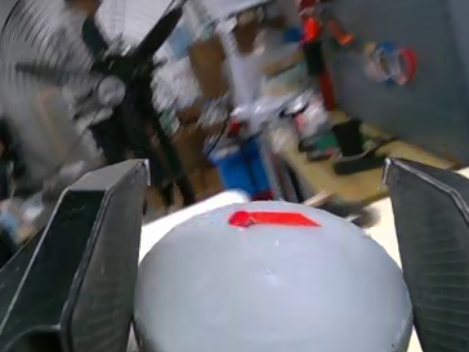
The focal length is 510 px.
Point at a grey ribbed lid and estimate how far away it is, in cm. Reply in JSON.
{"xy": [272, 329], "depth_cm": 7.9}
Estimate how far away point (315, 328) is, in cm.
7.9
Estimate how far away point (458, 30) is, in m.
0.927
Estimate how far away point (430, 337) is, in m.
0.080
